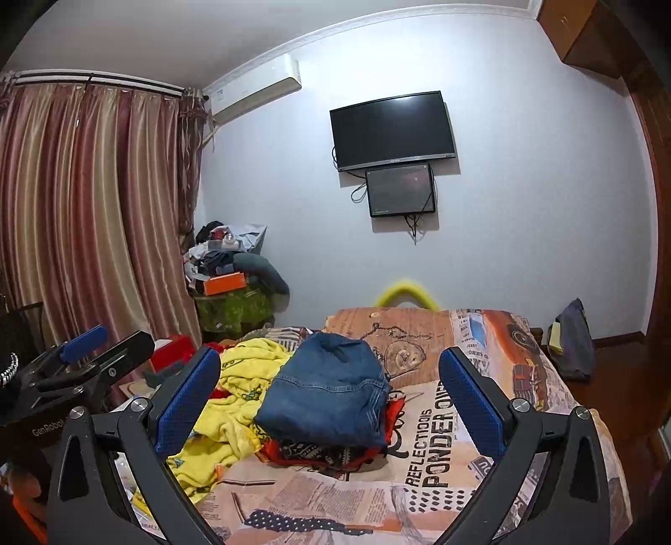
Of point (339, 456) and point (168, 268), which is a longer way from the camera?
Point (168, 268).
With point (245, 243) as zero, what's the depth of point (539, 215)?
-0.64 m.
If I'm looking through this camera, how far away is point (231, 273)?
1.57 m.
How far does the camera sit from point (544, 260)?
1.17 m.
